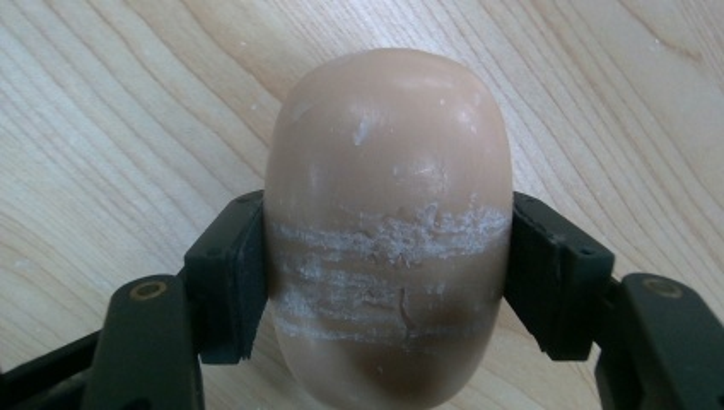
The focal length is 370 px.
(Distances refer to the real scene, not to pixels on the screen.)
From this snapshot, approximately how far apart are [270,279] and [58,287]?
0.101 meters

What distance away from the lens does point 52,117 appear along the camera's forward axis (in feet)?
0.376

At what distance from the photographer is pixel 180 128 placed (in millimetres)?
118

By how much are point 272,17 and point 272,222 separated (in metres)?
0.069

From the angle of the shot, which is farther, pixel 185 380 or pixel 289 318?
pixel 289 318

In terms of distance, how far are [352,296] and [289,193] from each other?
0.076ft

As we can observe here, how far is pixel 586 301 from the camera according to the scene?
70mm

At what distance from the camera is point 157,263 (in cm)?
13.0

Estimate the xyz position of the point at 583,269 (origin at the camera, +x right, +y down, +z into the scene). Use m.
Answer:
(0.041, 0.012, 0.068)

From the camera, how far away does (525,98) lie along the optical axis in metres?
0.121

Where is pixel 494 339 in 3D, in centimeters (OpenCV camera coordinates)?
(5.3, 5.4, 14.8)

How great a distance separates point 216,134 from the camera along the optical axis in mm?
119

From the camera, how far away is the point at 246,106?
0.384 feet

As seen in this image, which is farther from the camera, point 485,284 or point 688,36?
point 688,36

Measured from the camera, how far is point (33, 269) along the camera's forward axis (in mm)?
128

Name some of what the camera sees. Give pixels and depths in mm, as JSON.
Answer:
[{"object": "soap bar", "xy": [388, 224], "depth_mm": 67}]

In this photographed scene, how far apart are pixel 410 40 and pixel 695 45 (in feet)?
0.301

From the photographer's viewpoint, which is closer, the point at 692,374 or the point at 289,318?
the point at 692,374
